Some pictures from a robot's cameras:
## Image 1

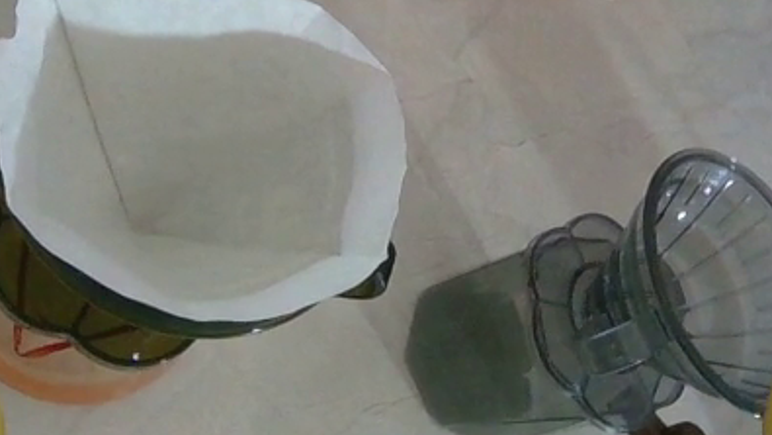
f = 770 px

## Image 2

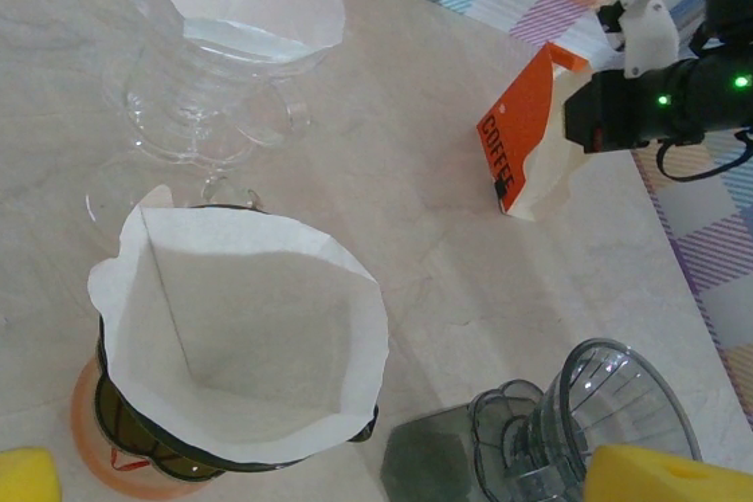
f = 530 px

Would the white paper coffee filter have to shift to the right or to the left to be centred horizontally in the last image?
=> right
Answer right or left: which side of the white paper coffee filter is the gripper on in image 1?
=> right
